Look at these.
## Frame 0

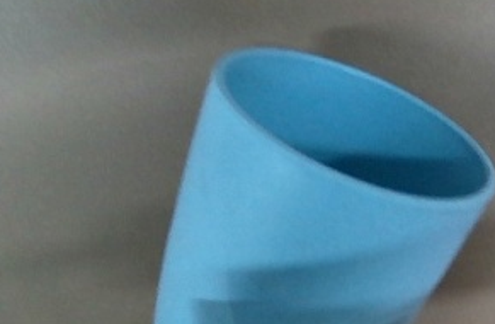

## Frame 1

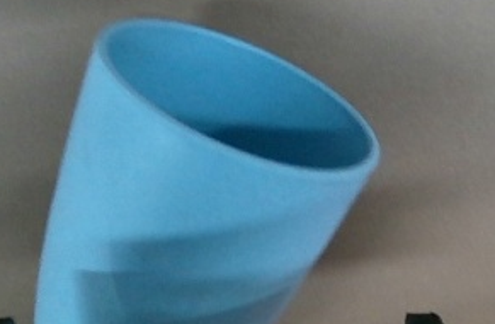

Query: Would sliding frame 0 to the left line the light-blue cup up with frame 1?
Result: yes
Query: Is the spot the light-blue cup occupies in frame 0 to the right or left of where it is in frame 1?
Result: right
